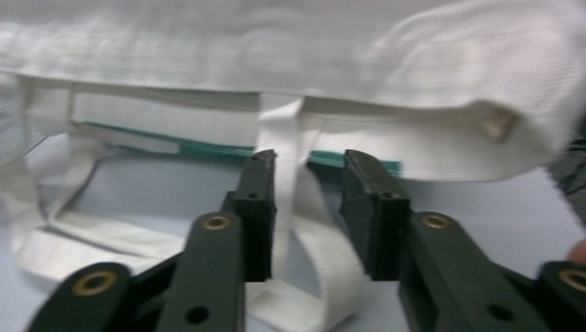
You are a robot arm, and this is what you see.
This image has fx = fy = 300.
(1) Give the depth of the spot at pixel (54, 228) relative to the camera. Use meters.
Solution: 0.231 m
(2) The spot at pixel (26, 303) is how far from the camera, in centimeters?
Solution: 18.7 cm
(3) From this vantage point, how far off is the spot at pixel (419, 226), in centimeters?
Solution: 7.1 cm
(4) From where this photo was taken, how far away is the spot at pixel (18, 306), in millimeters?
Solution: 187 mm
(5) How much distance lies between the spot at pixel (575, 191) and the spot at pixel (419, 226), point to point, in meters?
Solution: 1.268 m
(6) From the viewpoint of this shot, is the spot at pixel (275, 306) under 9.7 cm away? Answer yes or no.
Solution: no
